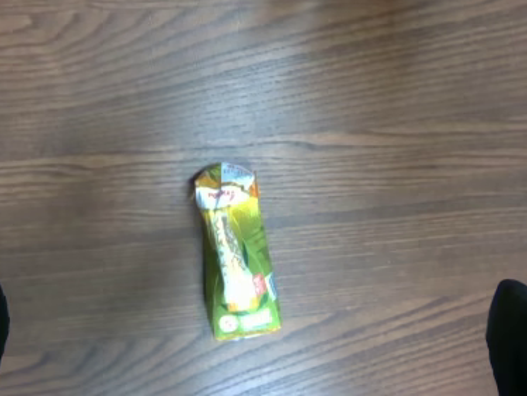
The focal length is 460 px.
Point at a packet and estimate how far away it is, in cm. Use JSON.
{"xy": [238, 257], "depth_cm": 35.6}
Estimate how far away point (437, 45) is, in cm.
43.7
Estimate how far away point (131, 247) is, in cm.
39.2
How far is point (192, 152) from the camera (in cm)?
40.2
